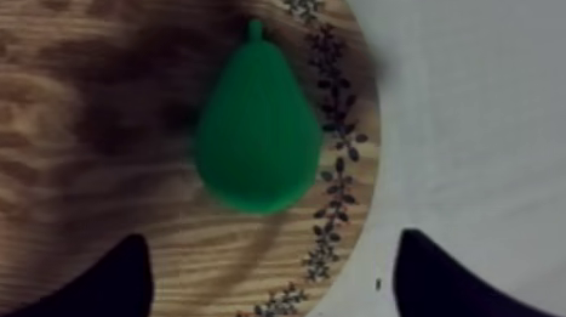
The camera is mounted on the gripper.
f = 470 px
Query: What's the distance from my viewpoint to the spot at pixel (295,312)? Measure in millimeters.
Result: 279 millimetres
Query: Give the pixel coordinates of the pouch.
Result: Not in frame
Query: From where this photo was taken, how far away is the spot at pixel (298,62)? Measure in millimeters.
Result: 243 millimetres
